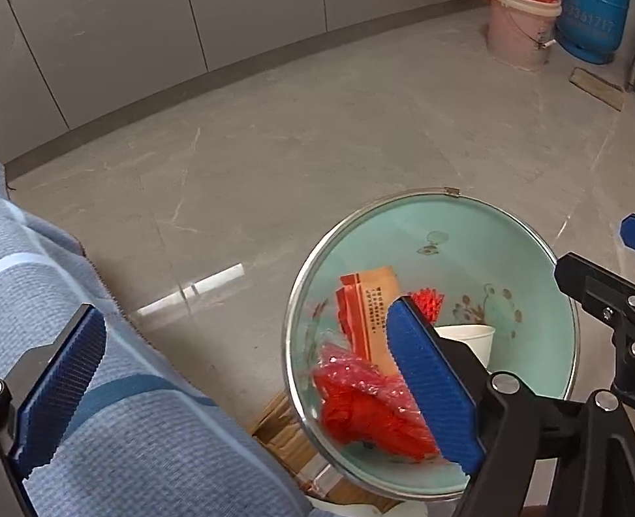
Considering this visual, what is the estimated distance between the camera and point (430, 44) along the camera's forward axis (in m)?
1.218

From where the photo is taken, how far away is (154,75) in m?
0.934

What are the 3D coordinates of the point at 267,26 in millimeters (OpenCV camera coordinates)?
(-122, -653, 1003)

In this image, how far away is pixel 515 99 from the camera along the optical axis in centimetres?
104.0

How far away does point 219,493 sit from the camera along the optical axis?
0.401 ft

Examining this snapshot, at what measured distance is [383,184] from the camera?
2.851ft

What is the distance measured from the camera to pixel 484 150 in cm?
92.2

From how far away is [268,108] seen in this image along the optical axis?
40.53 inches

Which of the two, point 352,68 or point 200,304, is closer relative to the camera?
point 200,304

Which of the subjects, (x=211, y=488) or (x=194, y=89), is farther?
(x=194, y=89)

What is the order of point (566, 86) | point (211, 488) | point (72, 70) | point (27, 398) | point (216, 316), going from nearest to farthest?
point (27, 398) < point (211, 488) < point (216, 316) < point (72, 70) < point (566, 86)

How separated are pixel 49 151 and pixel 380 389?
1.081 m

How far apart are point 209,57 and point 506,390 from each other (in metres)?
1.126

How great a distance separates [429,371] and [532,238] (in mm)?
237

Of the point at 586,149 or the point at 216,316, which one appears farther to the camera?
the point at 586,149

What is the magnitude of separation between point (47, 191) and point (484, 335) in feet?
3.438

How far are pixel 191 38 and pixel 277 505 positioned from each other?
1.076 meters

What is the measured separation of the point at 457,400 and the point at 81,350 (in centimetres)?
9.2

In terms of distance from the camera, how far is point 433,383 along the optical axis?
92 millimetres

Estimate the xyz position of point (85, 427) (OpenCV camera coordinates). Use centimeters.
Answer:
(-8.4, 6.9, 12.7)

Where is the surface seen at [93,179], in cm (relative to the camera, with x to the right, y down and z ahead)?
(-56.9, -19.2, 90.2)

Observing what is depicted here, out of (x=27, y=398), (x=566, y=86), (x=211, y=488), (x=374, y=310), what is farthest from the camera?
(x=566, y=86)

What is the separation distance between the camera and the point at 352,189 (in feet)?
2.834
